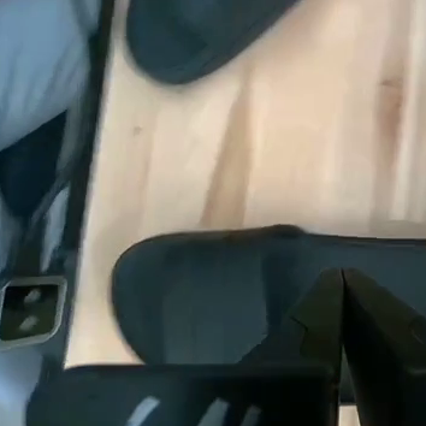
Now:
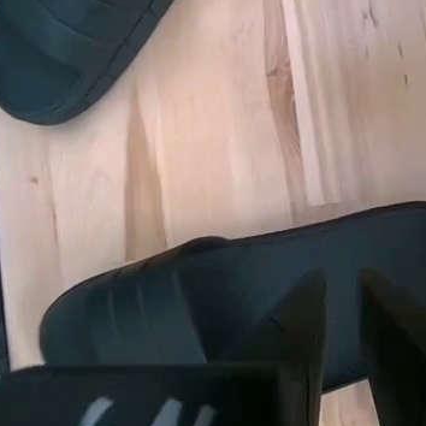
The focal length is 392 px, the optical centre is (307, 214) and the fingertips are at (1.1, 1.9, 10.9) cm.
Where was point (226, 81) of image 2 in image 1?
[338, 81]
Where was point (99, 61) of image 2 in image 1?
[224, 41]
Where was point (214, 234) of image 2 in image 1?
[296, 223]
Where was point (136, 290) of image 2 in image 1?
[216, 260]
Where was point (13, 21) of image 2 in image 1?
out of view
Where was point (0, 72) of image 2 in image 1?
[139, 31]
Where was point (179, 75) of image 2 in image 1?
[294, 66]
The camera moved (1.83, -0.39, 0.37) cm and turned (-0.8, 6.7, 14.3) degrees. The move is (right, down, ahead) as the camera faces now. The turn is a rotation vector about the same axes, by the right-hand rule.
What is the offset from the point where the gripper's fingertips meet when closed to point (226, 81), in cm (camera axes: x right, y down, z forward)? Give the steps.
Match in image 1: (338, 81)
Lens distortion: small
With the camera's turn undone = (338, 81) rotated by (0.8, -6.7, -14.3) degrees = (258, 77)
Shift in x = 258 - 226 = 32 px
Pixels from centre = 258 - 307 = -49 px
Depth = (focal length × move right - pixels from centre × move ahead) / shift = (392 × 1.83 - (-49) × 0.37) / 32 = (717.36 - (-18.13)) / 32 = 735.49 / 32 = 23.0 cm
Right of the camera = (x - centre x) × depth / focal length = (226 - 307) × 23.0 / 392 = -4.8 cm
Down from the camera = (y - centre y) × depth / focal length = (81 - 214) × 23.0 / 392 = -7.8 cm
Offset = (right, down, depth) - fingertips = (-4.8, -7.8, 23.0) - (1.1, 1.9, 10.9) = (-5.9, -9.7, 12.1) cm
Is that point where the fingertips would close? no
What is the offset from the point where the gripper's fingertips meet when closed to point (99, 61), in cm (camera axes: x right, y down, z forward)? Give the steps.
Match in image 1: (224, 41)
Lens distortion: small, but the point shifts too little to triangulate reliably
Depth by eye ≈ 21.8 cm
Right of the camera ≈ -11.7 cm
Down from the camera ≈ -8.6 cm
Offset = (right, down, depth) - fingertips = (-11.7, -8.6, 21.8) - (1.1, 1.9, 10.9) = (-12.8, -10.5, 10.9) cm
Is that point where the fingertips would close? no
